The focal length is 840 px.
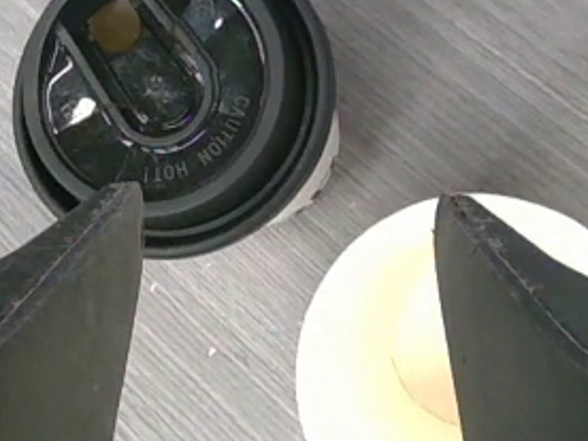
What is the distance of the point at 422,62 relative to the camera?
0.320 m

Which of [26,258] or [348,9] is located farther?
[348,9]

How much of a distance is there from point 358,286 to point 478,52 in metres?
0.145

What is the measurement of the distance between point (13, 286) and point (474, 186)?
0.782 ft

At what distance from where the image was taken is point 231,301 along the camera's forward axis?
1.086 ft

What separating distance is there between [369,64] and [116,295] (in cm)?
21.3

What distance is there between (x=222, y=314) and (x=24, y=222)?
0.306ft

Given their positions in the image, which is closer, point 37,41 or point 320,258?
point 37,41

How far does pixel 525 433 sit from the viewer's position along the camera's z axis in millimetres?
95

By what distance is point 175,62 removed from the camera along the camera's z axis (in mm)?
213

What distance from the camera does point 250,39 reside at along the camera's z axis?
20.8 centimetres

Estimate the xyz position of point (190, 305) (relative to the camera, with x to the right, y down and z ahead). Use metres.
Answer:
(-0.040, 0.032, 0.334)

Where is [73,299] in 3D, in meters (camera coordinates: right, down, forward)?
(-0.028, 0.010, 0.108)

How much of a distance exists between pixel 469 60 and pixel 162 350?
164 millimetres

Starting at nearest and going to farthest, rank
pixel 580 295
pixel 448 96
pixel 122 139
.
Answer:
pixel 580 295 < pixel 122 139 < pixel 448 96

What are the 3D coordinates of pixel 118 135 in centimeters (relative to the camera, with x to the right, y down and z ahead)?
(-4.5, -2.2, 21.5)

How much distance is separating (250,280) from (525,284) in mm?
235

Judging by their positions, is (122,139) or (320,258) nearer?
(122,139)

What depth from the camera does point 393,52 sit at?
1.058 feet

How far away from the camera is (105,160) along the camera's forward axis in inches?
8.47

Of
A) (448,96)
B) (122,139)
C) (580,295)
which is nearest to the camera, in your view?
(580,295)

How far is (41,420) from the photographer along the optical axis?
3.82 inches

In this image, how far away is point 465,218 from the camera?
12.8cm
